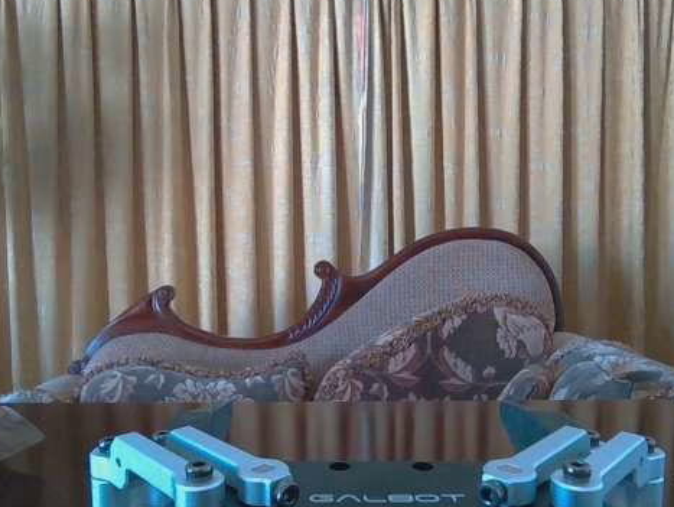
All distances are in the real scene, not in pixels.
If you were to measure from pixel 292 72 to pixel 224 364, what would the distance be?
4.369 feet

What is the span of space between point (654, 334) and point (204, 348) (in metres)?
1.921

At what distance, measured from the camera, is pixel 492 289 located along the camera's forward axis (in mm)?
1846

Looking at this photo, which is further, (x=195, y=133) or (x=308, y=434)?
(x=195, y=133)

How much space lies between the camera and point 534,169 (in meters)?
2.492

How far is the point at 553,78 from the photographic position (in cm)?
248.3

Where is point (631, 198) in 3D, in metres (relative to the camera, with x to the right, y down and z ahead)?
(1.287, -0.239, 2.464)

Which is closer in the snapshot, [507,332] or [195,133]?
[507,332]

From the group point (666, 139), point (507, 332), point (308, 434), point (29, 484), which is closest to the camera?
point (29, 484)

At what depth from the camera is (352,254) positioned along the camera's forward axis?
2482 mm

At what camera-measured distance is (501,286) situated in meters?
1.846

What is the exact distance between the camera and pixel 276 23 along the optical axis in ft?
8.181

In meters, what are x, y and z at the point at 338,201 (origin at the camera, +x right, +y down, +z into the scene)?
(0.008, -0.223, 2.465)

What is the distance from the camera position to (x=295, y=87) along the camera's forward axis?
8.158 feet

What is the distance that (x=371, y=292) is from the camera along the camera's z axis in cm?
194.6

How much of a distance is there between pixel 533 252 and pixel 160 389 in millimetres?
1289

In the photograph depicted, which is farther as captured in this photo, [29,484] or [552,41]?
[552,41]

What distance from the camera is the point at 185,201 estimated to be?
2.509 metres

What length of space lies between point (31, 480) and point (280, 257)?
1.984 metres

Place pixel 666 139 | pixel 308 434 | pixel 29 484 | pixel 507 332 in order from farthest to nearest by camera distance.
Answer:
pixel 666 139, pixel 507 332, pixel 308 434, pixel 29 484

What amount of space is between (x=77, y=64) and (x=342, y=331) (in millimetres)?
1699

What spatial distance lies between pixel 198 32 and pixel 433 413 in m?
2.269

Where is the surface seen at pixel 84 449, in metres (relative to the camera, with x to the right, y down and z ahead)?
(-0.269, 0.210, 0.592)
